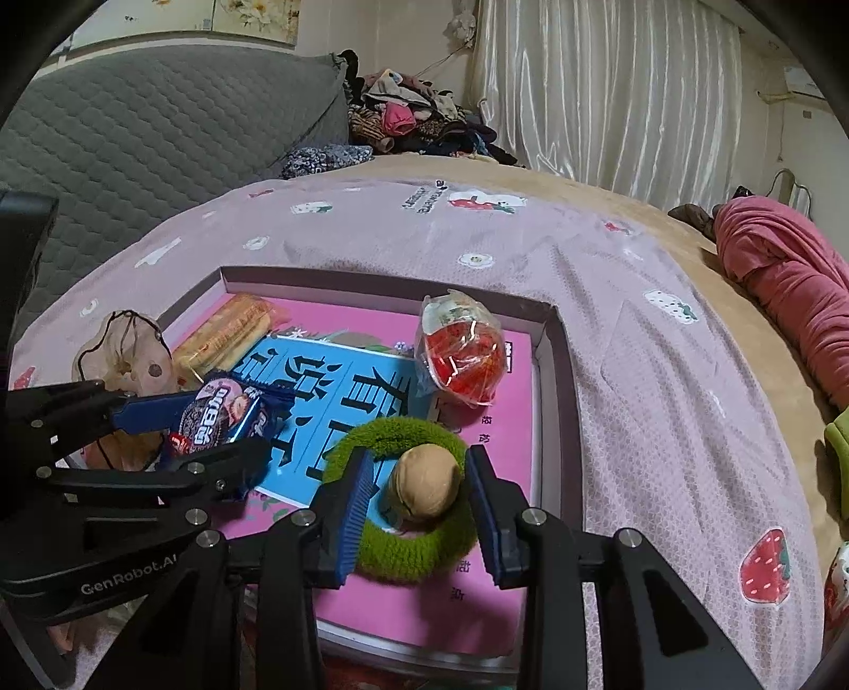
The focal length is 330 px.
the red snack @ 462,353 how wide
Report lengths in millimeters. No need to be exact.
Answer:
48 millimetres
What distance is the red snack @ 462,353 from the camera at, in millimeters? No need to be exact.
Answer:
157 millimetres
